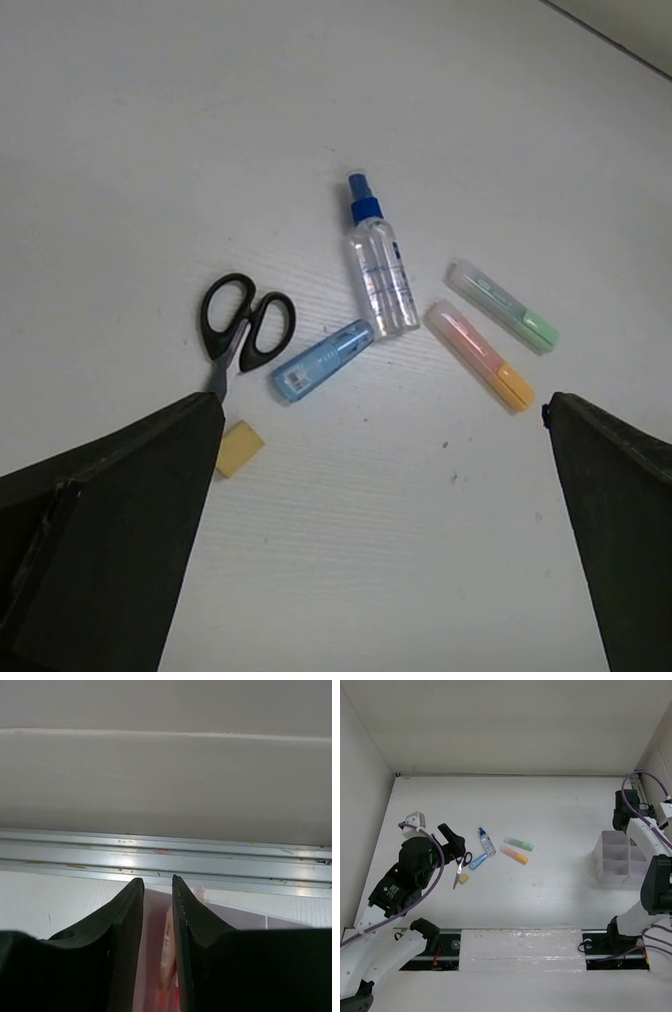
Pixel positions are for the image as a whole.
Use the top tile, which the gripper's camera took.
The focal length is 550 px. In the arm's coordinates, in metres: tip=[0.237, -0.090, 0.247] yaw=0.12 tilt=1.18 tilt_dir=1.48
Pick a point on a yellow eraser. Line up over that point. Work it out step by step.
Yellow eraser: pixel (240, 451)
Where the gripper would land: (235, 447)
Gap right in the image ≈ 0.003 m
Gap up in the image ≈ -0.002 m
Image right, in the arm's axes = (cos(yaw), sin(yaw)) = (cos(0.12), sin(0.12)) = (0.993, 0.120)
Image up, in the arm's axes = (-sin(yaw), cos(yaw)) = (-0.120, 0.993)
Move = gap right * image right + gap up * image up = 0.003 * (0.993, 0.120) + (-0.002) * (-0.120, 0.993) = (0.003, -0.002) m
New position = tip + move = (0.237, -0.090) + (0.003, -0.002) = (0.240, -0.092) m
Length of the move = sqrt(0.003^2 + (-0.002)^2) = 0.004 m
Lined up before moving (within 0.02 m)? 0.004 < 0.02, so yes
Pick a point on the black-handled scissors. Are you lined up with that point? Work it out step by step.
Black-handled scissors: pixel (242, 325)
Where the gripper would land: (235, 447)
Gap right in the image ≈ 0.000 m
Gap up in the image ≈ 0.082 m
Image right, in the arm's axes = (cos(yaw), sin(yaw)) = (cos(0.12), sin(0.12)) = (0.993, 0.120)
Image up, in the arm's axes = (-sin(yaw), cos(yaw)) = (-0.120, 0.993)
Move = gap right * image right + gap up * image up = 0.000 * (0.993, 0.120) + 0.082 * (-0.120, 0.993) = (-0.010, 0.081) m
New position = tip + move = (0.237, -0.090) + (-0.010, 0.081) = (0.227, -0.009) m
Length of the move = sqrt((-0.010)^2 + 0.081^2) = 0.082 m
Lined up (within 0.02 m)? 0.082 >= 0.02, so no
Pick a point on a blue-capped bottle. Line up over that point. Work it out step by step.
Blue-capped bottle: pixel (381, 266)
Where the gripper would land: (235, 447)
Gap right in the image ≈ 0.094 m
Gap up in the image ≈ 0.133 m
Image right, in the arm's axes = (cos(yaw), sin(yaw)) = (cos(0.12), sin(0.12)) = (0.993, 0.120)
Image up, in the arm's axes = (-sin(yaw), cos(yaw)) = (-0.120, 0.993)
Move = gap right * image right + gap up * image up = 0.094 * (0.993, 0.120) + 0.133 * (-0.120, 0.993) = (0.077, 0.143) m
New position = tip + move = (0.237, -0.090) + (0.077, 0.143) = (0.314, 0.053) m
Length of the move = sqrt(0.077^2 + 0.143^2) = 0.162 m
Lined up before moving (within 0.02 m)? 0.162 >= 0.02, so no
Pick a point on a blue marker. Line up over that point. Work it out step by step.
Blue marker: pixel (320, 361)
Where the gripper would land: (235, 447)
Gap right in the image ≈ 0.054 m
Gap up in the image ≈ 0.060 m
Image right, in the arm's axes = (cos(yaw), sin(yaw)) = (cos(0.12), sin(0.12)) = (0.993, 0.120)
Image up, in the arm's axes = (-sin(yaw), cos(yaw)) = (-0.120, 0.993)
Move = gap right * image right + gap up * image up = 0.054 * (0.993, 0.120) + 0.060 * (-0.120, 0.993) = (0.046, 0.066) m
New position = tip + move = (0.237, -0.090) + (0.046, 0.066) = (0.283, -0.024) m
Length of the move = sqrt(0.046^2 + 0.066^2) = 0.080 m
Lined up before moving (within 0.02 m)? 0.080 >= 0.02, so no
